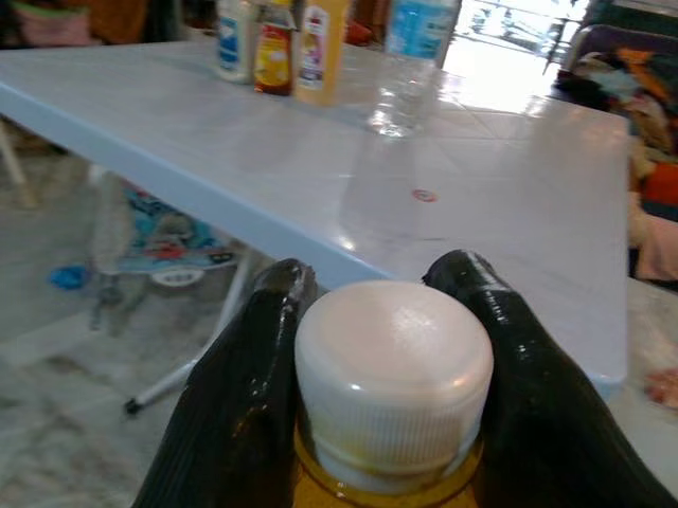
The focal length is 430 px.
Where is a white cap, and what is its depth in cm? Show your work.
Location: (394, 359)
Endpoints: (301, 387), (487, 387)
Size in the image = 487 - 301 = 186 px
Real size ≈ 2.6 cm
Depth = focal length · real size / size in the image = 430 · 2.6 / 186 = 6.0 cm
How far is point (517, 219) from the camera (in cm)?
39.8
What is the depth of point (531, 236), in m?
0.375
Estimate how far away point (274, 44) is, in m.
0.534
